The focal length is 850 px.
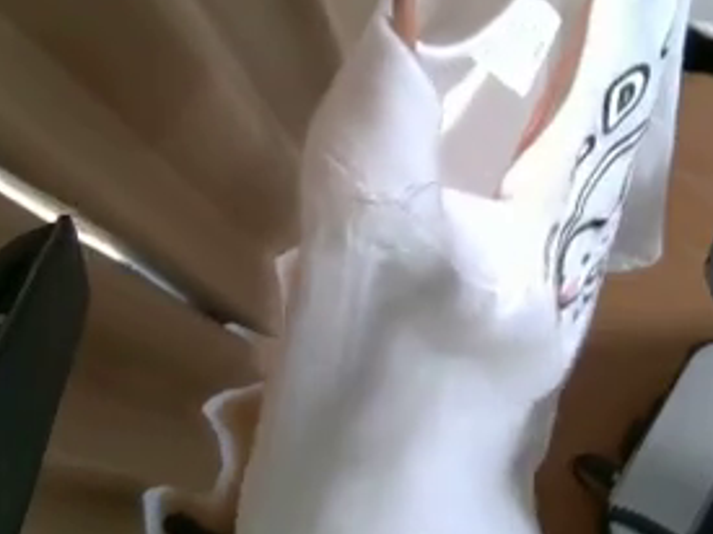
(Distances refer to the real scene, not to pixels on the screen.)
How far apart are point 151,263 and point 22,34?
36.2 centimetres

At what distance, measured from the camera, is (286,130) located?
1127 mm

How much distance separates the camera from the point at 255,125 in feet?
3.45

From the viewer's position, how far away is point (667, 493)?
1052mm

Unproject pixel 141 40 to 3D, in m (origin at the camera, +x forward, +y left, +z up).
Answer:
(0.780, 0.203, 0.212)

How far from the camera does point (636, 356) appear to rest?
1.30 meters

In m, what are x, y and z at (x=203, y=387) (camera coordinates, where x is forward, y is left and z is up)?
(1.287, 0.239, -0.187)

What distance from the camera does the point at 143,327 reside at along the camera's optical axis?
3.346 ft

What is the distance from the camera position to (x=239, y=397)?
1394 mm

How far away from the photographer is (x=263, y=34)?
962 millimetres

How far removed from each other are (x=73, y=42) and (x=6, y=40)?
0.08 m

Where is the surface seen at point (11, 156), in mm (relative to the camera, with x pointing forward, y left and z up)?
(680, 285, 90)

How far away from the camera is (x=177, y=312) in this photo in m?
1.07

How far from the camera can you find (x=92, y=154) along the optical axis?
78.2cm
